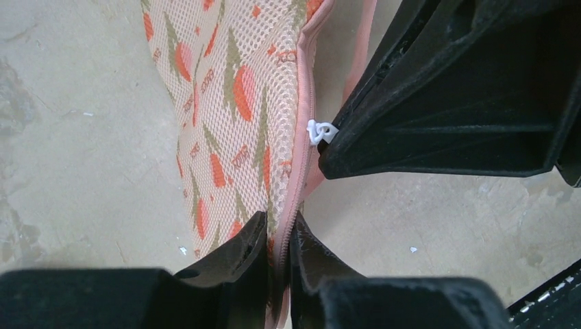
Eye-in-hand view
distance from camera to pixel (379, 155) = 0.12 m
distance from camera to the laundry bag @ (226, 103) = 0.17 m
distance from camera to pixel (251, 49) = 0.15 m
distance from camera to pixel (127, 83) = 0.26 m
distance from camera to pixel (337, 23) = 0.25 m
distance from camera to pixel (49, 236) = 0.28 m
